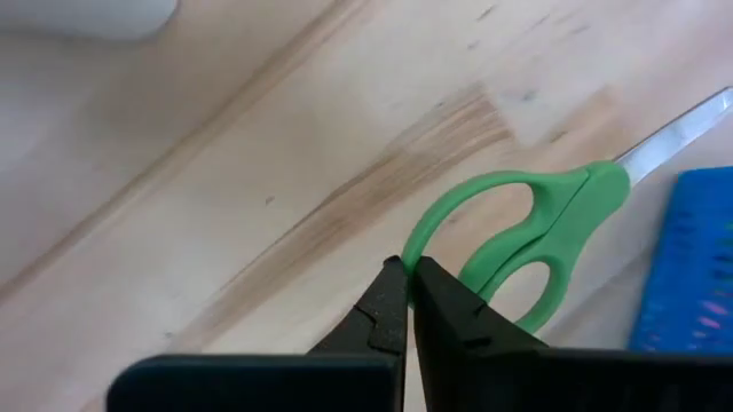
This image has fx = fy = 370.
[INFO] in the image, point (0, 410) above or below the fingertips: Below
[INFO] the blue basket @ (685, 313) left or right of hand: Right
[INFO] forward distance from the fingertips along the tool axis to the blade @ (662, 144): 8.1 centimeters
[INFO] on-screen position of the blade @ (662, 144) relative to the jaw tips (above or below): Above
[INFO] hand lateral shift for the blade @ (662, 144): 13.1 centimeters to the right
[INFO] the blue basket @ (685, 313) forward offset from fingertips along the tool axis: 4.8 centimeters
